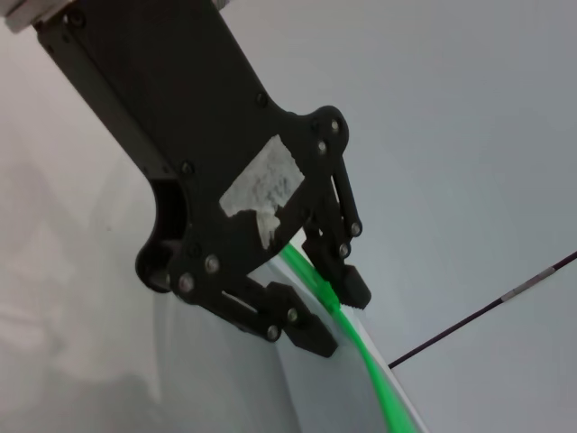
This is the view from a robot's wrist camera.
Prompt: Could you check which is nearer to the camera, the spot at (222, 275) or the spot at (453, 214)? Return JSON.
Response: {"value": "spot at (222, 275)"}

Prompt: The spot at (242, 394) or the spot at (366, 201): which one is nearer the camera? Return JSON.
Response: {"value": "spot at (242, 394)"}

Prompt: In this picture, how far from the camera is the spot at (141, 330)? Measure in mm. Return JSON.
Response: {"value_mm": 307}

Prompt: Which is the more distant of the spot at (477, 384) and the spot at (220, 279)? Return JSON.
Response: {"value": "spot at (477, 384)"}

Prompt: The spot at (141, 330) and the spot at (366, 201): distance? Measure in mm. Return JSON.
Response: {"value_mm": 232}

